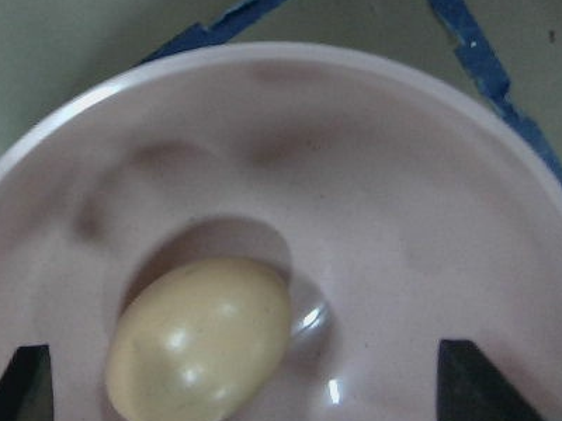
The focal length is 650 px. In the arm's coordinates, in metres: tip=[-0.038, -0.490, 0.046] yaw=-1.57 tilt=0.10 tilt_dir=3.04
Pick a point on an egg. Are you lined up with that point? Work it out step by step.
Egg: at (200, 343)
Going straight down, the gripper lands at: (235, 326)
Gap right in the picture ≈ -0.009 m
Gap up in the picture ≈ -0.005 m
Picture right, in the arm's axes = (cos(yaw), sin(yaw)) = (cos(-1.57), sin(-1.57)) = (0.001, -1.000)
Picture up, in the arm's axes = (-sin(yaw), cos(yaw)) = (1.000, 0.001)
Move = gap right · picture right + gap up · picture up = -0.009 · (0.001, -1.000) + (-0.005) · (1.000, 0.001) = (-0.005, 0.009) m
New position = tip + move = (-0.038, -0.490) + (-0.005, 0.009) = (-0.043, -0.481) m
Distance to move = √((-0.005)² + 0.009²) = 0.010 m
Lined up (within 0.02 m)? 0.010 < 0.02, so yes
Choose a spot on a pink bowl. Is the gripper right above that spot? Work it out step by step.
Pink bowl: at (415, 225)
Going straight down, the gripper lands at: (235, 326)
Gap right in the picture ≈ 0.051 m
Gap up in the picture ≈ 0.025 m
Picture right, in the arm's axes = (cos(yaw), sin(yaw)) = (cos(-1.57), sin(-1.57)) = (0.001, -1.000)
Picture up, in the arm's axes = (-sin(yaw), cos(yaw)) = (1.000, 0.001)
Move = gap right · picture right + gap up · picture up = 0.051 · (0.001, -1.000) + 0.025 · (1.000, 0.001) = (0.025, -0.051) m
New position = tip + move = (-0.038, -0.490) + (0.025, -0.051) = (-0.013, -0.541) m
Distance to move = √(0.025² + (-0.051)²) = 0.057 m
Lined up (within 0.02 m)? 0.057 ≥ 0.02, so no
